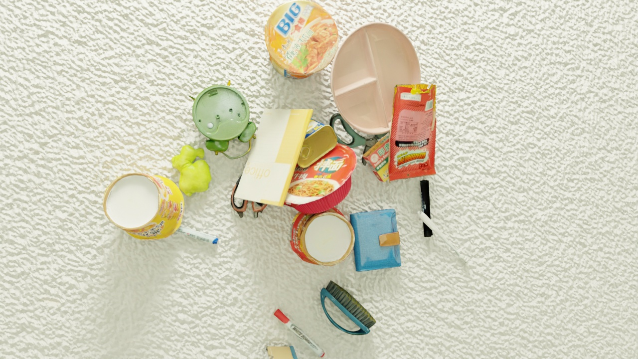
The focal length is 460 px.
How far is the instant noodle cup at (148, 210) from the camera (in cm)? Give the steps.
Opposite edges: (102, 205), (184, 205)
Real size across the view: about 16.0 cm
Apparent size = 184 - 102 = 82 px
Depth = focal length * real size / apparent size = 460 * 16.0 / 82 = 89.8 cm
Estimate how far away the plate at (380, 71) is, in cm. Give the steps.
Opposite edges: (375, 22), (375, 134)
Real size across the view: about 23.6 cm
Apparent size = 134 - 22 = 112 px
Depth = focal length * real size / apparent size = 460 * 23.6 / 112 = 96.9 cm
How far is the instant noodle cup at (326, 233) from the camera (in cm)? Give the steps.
Opposite edges: (291, 236), (354, 236)
Real size across the view: about 13.5 cm
Apparent size = 354 - 291 = 63 px
Depth = focal length * real size / apparent size = 460 * 13.5 / 63 = 98.6 cm
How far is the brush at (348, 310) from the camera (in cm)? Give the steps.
Opposite edges: (322, 288), (367, 333)
Real size across the view: about 13.9 cm
Apparent size = sqrt((367 - 322)^2 + (333 - 288)^2) = 64 px
Depth = focal length * real size / apparent size = 460 * 13.9 / 64 = 99.9 cm
